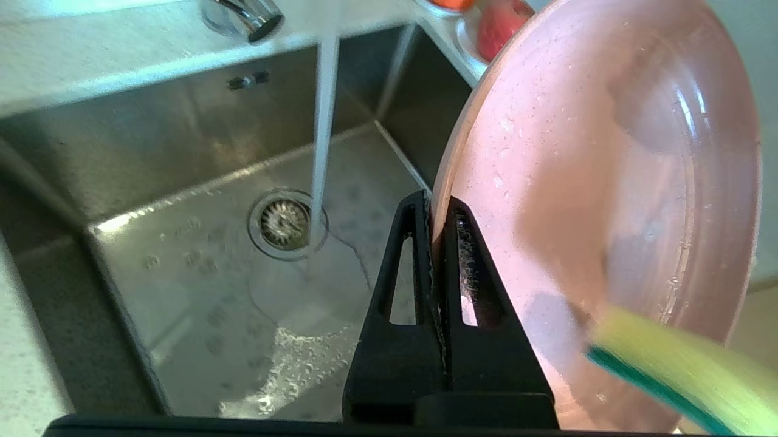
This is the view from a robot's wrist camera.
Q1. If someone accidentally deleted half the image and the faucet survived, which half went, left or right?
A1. right

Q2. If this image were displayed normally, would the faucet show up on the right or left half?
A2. left

